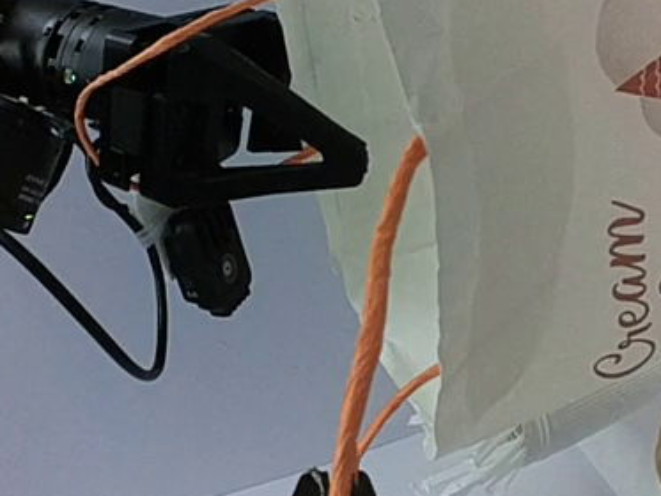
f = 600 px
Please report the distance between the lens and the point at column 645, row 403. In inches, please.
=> 18.5 inches
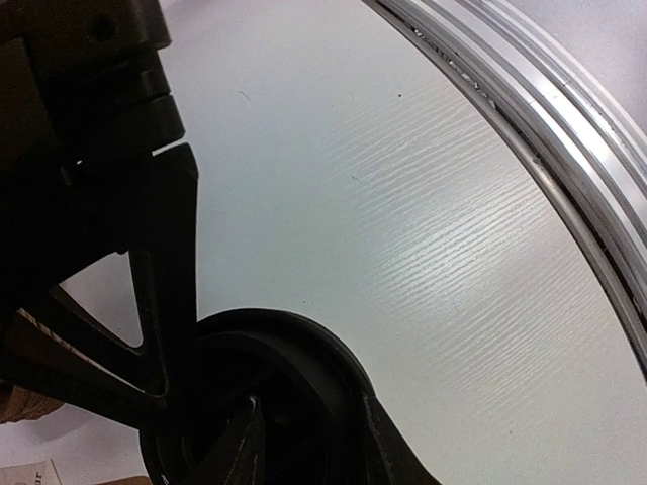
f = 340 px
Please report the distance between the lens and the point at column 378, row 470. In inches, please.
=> 2.6 inches
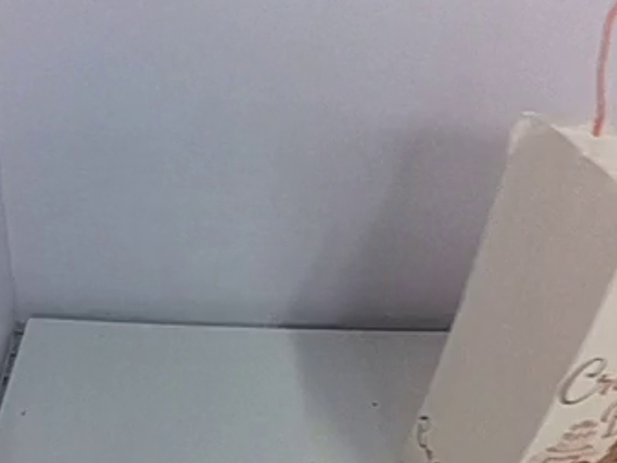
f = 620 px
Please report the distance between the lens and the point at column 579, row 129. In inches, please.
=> 13.4 inches
